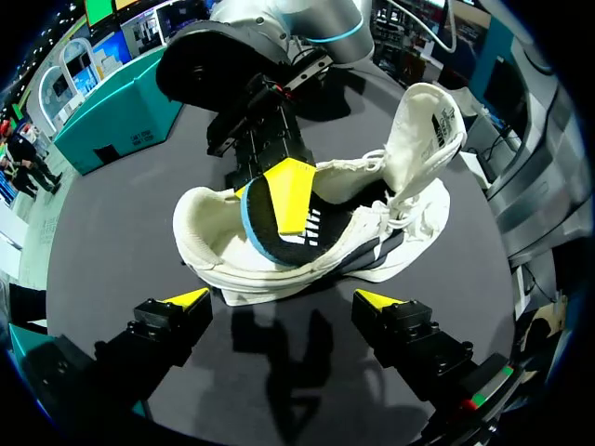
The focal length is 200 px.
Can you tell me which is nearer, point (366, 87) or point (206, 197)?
point (206, 197)

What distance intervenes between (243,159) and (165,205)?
0.17 meters

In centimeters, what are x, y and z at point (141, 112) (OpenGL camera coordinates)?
(-25.1, 18.4, -22.0)

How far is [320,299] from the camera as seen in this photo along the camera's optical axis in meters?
0.18

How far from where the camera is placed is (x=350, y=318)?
0.572 feet

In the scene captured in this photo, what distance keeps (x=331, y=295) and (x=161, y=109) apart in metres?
0.40

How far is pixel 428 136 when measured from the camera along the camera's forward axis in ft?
0.27

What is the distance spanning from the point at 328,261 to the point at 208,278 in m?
0.07

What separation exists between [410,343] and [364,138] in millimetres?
308

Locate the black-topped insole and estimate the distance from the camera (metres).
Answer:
(264, 233), 0.102 metres

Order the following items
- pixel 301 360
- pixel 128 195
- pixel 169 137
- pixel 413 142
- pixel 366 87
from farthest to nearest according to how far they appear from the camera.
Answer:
pixel 366 87, pixel 169 137, pixel 128 195, pixel 301 360, pixel 413 142

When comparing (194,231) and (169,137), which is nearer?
(194,231)

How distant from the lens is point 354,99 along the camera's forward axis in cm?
34.8

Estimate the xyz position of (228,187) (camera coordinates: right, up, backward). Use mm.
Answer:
(-80, 45, -241)

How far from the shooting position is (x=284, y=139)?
101mm

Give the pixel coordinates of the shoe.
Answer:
(224, 242)

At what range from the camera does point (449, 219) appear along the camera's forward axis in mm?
223

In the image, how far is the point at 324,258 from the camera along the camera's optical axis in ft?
0.37

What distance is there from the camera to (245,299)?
0.17m
